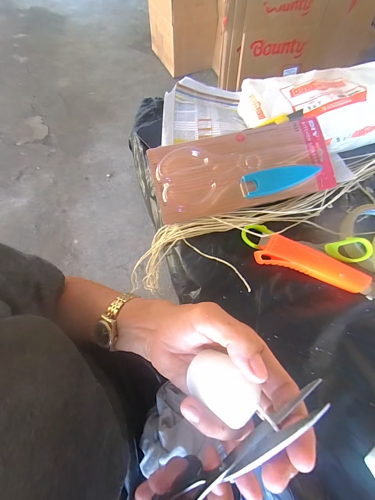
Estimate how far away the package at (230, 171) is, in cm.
31.3
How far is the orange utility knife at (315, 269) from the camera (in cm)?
27.9
